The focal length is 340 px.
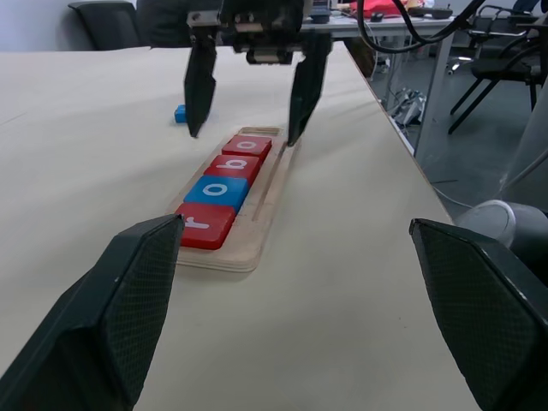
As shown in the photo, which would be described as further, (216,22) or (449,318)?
(216,22)

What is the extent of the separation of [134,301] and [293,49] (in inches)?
7.80

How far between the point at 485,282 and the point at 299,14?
0.624 ft

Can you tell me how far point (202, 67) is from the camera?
0.20 m

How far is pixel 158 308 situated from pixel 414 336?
0.244ft

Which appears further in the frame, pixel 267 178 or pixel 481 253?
pixel 267 178

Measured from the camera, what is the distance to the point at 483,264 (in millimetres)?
68

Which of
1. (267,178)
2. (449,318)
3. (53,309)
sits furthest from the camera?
(267,178)

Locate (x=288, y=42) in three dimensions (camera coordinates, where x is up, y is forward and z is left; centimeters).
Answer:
(10.6, 21.2, -0.9)

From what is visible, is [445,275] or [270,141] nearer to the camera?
[445,275]

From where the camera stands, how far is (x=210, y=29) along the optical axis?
21.3cm

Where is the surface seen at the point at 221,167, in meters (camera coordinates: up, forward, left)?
(0.025, 0.202, 0.031)

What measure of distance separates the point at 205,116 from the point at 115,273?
182 mm

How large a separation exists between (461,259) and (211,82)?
7.20 inches

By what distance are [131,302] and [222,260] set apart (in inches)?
3.06

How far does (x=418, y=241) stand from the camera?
0.319ft

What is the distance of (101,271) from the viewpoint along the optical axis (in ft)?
0.21

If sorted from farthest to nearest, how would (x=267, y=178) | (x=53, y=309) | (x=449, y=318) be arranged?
(x=267, y=178), (x=449, y=318), (x=53, y=309)

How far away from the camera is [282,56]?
0.23 metres

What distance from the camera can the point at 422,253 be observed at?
0.311 ft

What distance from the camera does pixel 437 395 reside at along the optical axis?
3.33 inches

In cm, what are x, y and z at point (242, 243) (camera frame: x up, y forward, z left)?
(-1.5, 14.9, 1.3)

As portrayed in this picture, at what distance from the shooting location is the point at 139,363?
6.8cm
